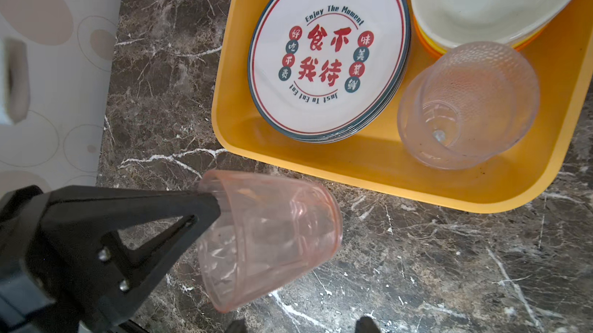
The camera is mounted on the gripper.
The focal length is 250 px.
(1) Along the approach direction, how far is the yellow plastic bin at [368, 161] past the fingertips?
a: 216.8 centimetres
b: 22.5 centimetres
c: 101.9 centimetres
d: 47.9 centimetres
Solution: b
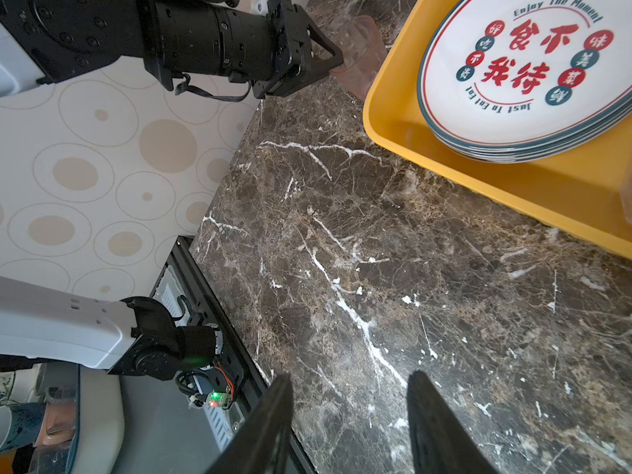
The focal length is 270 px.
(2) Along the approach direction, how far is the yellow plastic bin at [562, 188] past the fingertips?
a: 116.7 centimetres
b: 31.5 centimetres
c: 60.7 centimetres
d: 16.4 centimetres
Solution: d
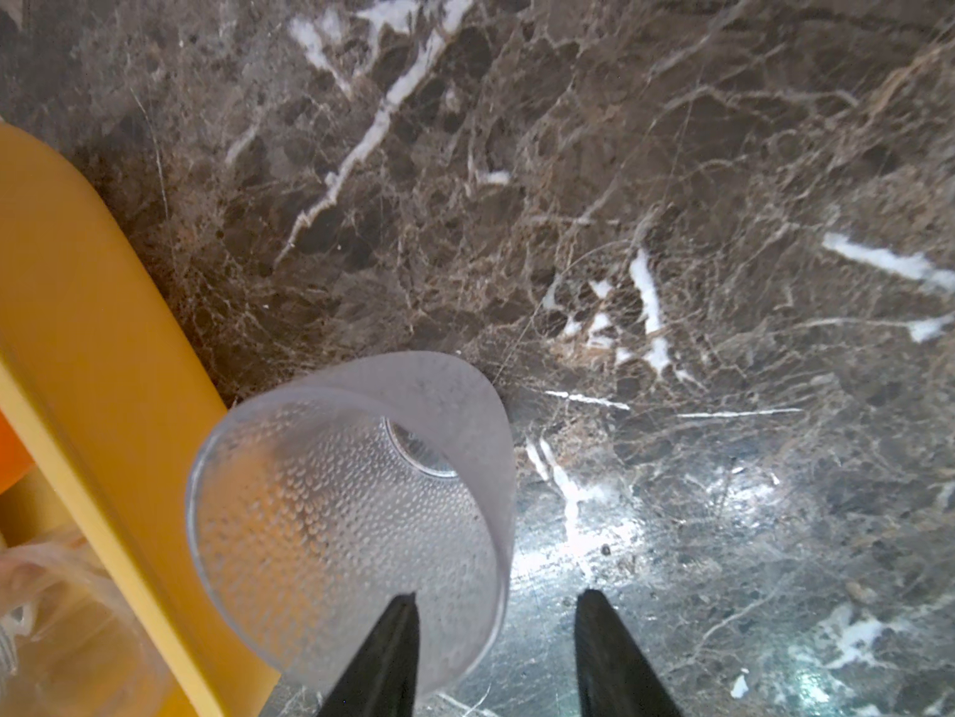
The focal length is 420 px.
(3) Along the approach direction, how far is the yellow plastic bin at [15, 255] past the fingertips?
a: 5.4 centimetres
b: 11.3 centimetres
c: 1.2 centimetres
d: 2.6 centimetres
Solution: a
